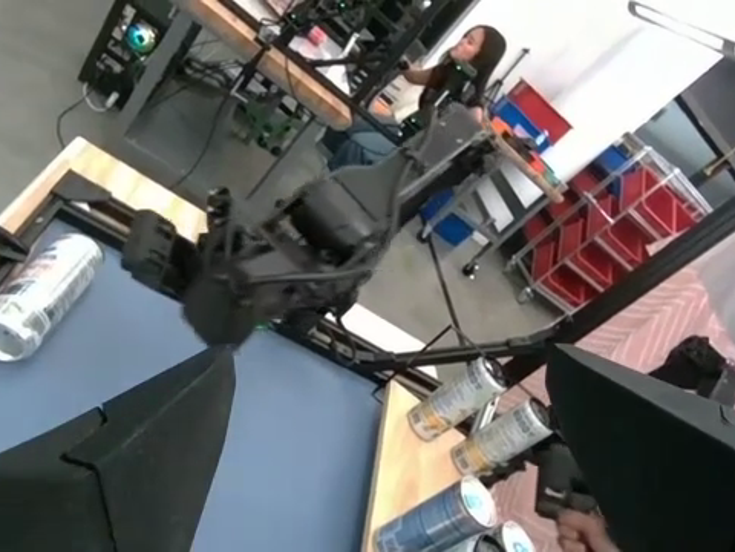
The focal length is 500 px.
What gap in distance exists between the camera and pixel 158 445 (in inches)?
2.78

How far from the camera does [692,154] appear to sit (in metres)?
3.549

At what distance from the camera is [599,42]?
3355 mm

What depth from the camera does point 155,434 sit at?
0.229ft

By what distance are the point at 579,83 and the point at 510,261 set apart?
133.7cm

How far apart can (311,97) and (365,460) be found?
3.534 feet

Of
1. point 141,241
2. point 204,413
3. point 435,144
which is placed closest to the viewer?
point 204,413

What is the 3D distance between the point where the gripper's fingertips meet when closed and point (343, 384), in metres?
0.725

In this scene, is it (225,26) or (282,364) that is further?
(225,26)

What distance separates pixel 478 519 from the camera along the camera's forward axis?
45.2 centimetres

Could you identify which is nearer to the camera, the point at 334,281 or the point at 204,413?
the point at 204,413

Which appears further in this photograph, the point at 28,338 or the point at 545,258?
the point at 545,258

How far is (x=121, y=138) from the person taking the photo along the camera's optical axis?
6.015 ft

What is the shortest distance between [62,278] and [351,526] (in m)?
0.458

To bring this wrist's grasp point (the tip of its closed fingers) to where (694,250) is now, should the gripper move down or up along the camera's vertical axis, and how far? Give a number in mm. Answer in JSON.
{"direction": "up", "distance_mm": 57}

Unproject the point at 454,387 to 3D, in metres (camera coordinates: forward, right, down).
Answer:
(0.694, 0.119, 0.155)

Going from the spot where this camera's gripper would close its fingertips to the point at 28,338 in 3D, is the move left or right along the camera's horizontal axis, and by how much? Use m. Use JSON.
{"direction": "left", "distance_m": 0.323}

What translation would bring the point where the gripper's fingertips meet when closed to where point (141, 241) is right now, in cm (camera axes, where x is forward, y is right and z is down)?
(31.1, -20.1, -5.0)

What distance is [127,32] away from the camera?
1.936 metres

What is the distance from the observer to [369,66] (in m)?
1.562

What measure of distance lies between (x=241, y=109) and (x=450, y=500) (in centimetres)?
226.4

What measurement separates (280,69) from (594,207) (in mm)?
2857

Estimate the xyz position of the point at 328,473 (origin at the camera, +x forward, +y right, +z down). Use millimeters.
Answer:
(669, -54, 268)

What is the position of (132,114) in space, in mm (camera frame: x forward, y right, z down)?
(1803, -877, -602)

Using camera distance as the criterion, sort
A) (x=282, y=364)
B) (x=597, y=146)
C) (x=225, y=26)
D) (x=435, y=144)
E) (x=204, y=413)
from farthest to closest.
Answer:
1. (x=597, y=146)
2. (x=225, y=26)
3. (x=282, y=364)
4. (x=435, y=144)
5. (x=204, y=413)

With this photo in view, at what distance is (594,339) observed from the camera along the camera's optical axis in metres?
0.812

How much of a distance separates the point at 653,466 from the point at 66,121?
7.532 ft
